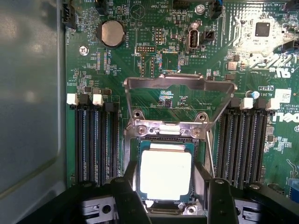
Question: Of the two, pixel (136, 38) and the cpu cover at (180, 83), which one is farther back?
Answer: pixel (136, 38)

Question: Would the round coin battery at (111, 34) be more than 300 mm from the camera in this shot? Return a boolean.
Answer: False

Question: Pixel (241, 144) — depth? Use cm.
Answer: 15.6

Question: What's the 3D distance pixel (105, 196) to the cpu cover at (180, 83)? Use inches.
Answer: 2.8

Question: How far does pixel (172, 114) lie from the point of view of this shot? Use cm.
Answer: 15.7

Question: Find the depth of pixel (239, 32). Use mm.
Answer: 148

